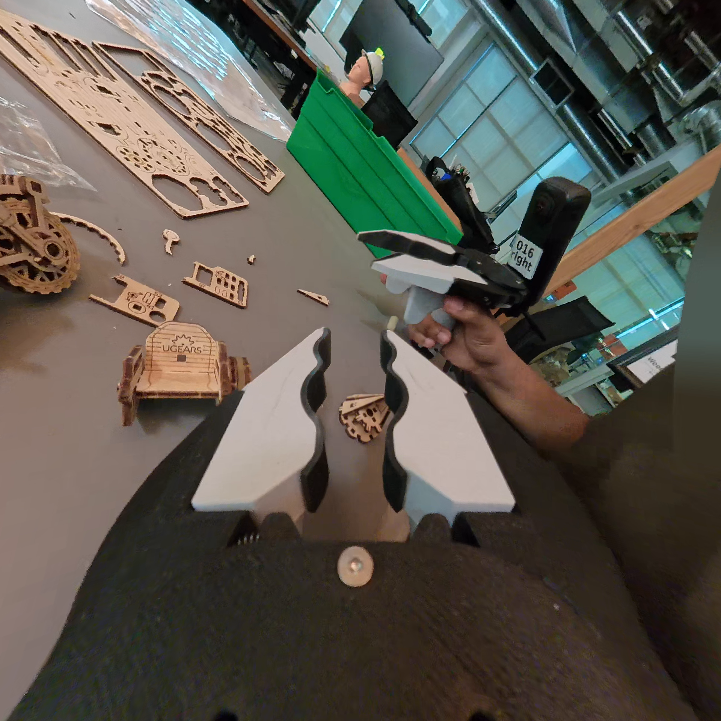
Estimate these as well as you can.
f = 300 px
### So how far away from us is the green bin at pixel (362, 171) in this picture (inches)?
16.8

### i need the depth for the geared wooden assembly at pixel (31, 249)
[inches]
4.3

### please estimate depth for the grey table at pixel (58, 487)
[inches]
3.8

### Camera-to-spot at pixel (433, 442) range (inches)?
3.1

